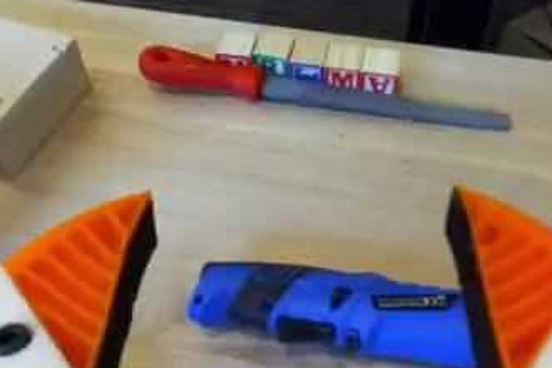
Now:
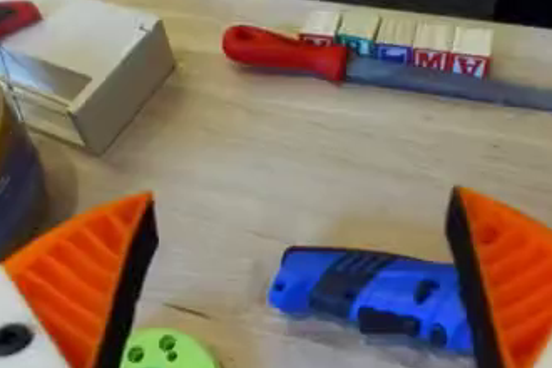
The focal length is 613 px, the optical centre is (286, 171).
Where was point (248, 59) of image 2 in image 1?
[165, 79]
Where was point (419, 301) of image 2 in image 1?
[333, 308]
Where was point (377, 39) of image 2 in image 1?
[291, 59]
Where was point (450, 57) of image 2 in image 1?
[361, 76]
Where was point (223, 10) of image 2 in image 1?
[140, 31]
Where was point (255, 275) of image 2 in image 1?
[173, 293]
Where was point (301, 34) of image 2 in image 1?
[217, 54]
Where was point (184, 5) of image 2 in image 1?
[100, 25]
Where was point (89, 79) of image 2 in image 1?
out of view
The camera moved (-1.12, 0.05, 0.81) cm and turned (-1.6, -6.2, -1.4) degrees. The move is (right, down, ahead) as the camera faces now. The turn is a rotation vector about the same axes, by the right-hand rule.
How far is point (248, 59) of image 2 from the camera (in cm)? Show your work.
Match in image 1: (165, 79)
Lens distortion: small
Without the rotation = (165, 79) rotated by (1.6, 6.2, 1.4) degrees = (235, 61)
Parallax in x = 235 − 248 = -13 px
Pixels from centre = 235 − 286 = -51 px
Depth = (focal length × move right − pixels from centre × move ahead) / parallax = (613 × (-1.12) − (-51) × 0.81) / (-13) = (-686.56 − (-41.31)) / (-13) = -645.25 / (-13) = 49.6 cm
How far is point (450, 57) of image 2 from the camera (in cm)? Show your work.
Match in image 1: (361, 76)
Lens distortion: small
Without the rotation = (361, 76) rotated by (1.6, 6.2, 1.4) degrees = (433, 59)
Parallax in x = 433 − 450 = -17 px
Pixels from centre = 433 − 286 = 147 px
Depth = (focal length × move right − pixels from centre × move ahead) / parallax = (613 × (-1.12) − 147 × 0.81) / (-17) = (-686.56 − 119.07) / (-17) = -805.63 / (-17) = 47.4 cm
